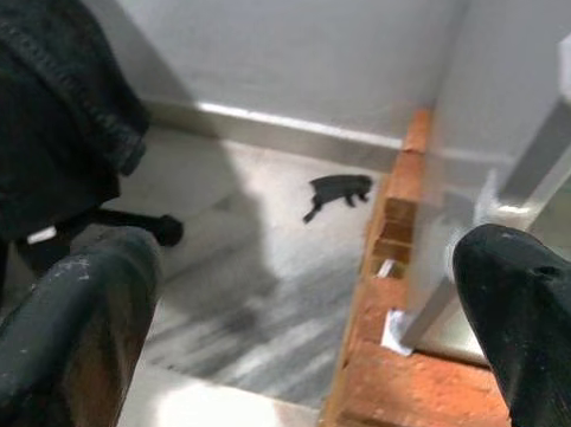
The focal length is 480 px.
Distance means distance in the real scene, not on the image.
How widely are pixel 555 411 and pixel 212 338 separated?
30.24 inches

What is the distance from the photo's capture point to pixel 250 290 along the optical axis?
0.837 m

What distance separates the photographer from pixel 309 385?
0.757 meters

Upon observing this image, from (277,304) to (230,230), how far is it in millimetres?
167

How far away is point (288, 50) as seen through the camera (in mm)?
788

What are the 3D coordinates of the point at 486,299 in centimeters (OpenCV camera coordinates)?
(3.6, 1.6, 8.6)

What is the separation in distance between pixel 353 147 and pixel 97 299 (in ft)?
2.840

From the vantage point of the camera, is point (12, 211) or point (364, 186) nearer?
point (12, 211)

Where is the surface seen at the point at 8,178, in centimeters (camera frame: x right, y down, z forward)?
(-25.0, -3.2, 43.3)

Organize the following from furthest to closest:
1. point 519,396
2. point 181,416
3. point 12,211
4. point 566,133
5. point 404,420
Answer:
point 181,416
point 404,420
point 12,211
point 566,133
point 519,396

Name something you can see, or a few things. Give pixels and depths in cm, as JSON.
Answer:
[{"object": "floor", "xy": [209, 286], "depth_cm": 84.1}]

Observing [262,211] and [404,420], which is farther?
[262,211]

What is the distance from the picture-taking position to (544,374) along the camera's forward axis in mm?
70

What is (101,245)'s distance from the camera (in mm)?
82

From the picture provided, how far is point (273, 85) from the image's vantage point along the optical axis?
857mm

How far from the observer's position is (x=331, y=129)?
0.900 m

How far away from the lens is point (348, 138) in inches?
35.34

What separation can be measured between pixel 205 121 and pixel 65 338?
3.061 ft
